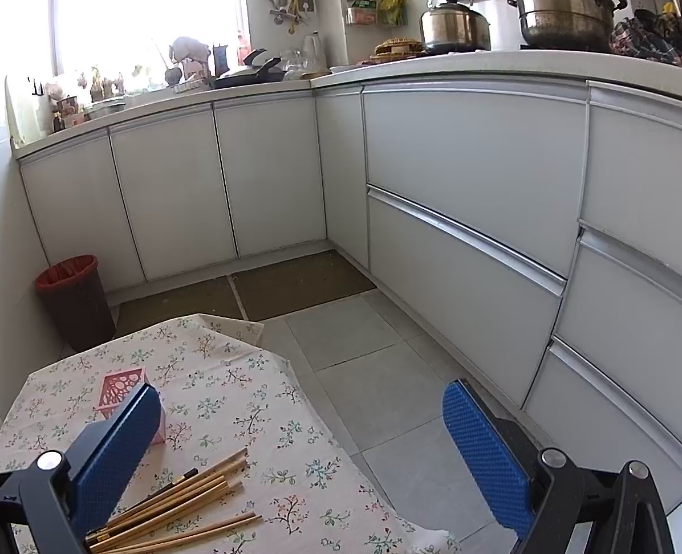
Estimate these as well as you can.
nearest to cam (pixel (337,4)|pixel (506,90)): Pixel (506,90)
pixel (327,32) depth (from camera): 5 feet
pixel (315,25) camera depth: 5 feet
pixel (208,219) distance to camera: 4 feet
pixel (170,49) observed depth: 4 feet
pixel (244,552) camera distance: 1 foot
